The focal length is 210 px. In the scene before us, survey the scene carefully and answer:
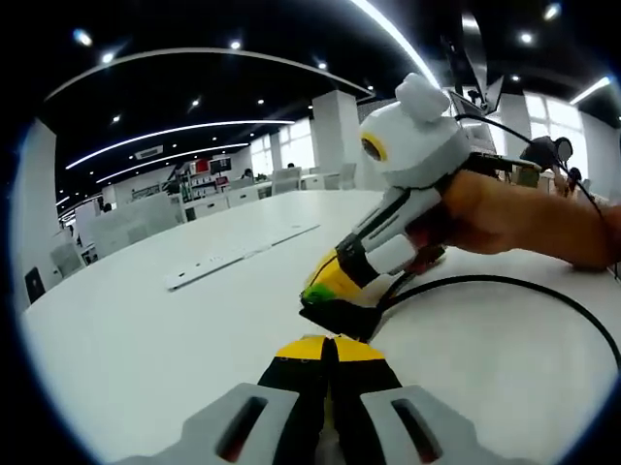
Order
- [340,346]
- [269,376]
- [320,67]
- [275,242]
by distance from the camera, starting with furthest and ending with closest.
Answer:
[320,67], [275,242], [340,346], [269,376]

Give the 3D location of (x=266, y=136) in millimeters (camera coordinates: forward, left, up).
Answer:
(5747, 1829, 3251)

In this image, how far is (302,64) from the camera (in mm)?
2360

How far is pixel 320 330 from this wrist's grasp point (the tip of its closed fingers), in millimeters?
28

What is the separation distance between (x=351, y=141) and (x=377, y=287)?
4513 mm

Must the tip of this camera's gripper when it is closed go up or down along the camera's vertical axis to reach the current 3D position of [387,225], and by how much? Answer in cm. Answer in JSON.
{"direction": "up", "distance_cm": 6.0}

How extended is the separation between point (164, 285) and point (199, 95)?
432.9 cm

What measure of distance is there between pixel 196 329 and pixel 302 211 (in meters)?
0.44

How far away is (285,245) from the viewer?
0.33m

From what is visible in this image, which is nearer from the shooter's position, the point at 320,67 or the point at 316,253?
the point at 316,253

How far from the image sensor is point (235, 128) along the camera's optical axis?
526.3cm

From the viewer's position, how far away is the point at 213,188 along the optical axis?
5845mm

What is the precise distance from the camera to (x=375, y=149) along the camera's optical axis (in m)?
0.14

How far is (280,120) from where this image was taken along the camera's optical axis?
545.5 centimetres

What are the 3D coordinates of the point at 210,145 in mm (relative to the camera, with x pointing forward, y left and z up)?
(5559, 3804, 3093)

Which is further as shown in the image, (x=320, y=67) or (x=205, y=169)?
(x=205, y=169)

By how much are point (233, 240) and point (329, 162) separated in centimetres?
433.3

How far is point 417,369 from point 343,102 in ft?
15.73

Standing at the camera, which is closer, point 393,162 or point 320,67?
point 393,162

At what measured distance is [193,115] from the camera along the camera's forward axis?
341.7 cm

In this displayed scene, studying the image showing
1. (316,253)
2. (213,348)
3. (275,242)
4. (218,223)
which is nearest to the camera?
(213,348)

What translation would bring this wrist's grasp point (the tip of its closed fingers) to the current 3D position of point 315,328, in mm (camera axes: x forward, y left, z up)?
(23, 4, -20)

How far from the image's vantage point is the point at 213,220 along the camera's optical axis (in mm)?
645

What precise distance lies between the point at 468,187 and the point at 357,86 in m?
4.73

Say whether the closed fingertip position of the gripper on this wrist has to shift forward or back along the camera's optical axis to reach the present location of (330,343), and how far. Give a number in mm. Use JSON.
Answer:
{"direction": "back", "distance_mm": 21}

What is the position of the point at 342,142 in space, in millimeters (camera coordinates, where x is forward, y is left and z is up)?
(3964, -382, 2007)

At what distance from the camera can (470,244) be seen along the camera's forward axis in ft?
0.45
